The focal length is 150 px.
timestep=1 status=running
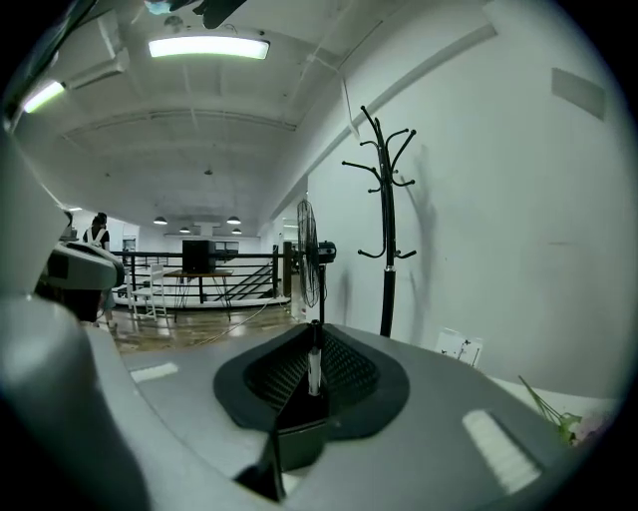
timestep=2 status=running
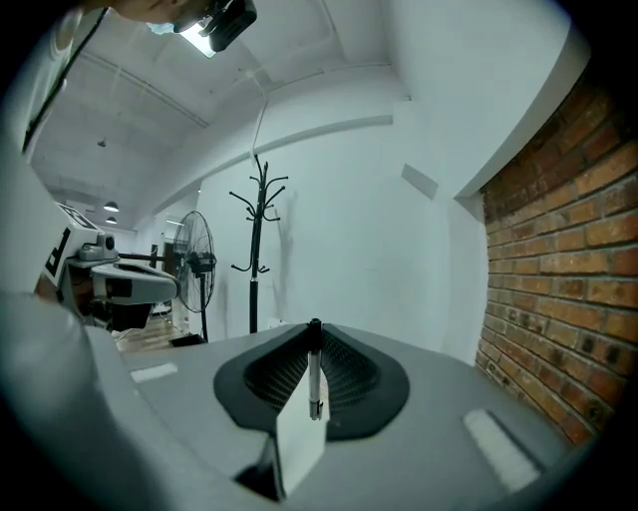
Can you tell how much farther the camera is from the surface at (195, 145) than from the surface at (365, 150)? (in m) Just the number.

0.99

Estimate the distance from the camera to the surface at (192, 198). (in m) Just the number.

2.29

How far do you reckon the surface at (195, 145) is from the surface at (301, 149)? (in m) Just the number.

2.34

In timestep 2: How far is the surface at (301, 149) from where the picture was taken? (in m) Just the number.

1.07

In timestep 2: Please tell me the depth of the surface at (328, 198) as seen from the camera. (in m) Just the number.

0.94

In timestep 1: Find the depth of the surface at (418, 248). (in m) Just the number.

0.67

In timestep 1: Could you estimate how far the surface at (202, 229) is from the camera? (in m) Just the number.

4.63

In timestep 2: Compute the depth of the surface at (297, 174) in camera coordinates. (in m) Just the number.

1.06

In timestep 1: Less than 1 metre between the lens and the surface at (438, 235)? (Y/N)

Y

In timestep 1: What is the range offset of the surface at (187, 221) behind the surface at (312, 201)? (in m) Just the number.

2.68

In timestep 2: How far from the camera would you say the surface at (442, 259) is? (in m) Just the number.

0.59

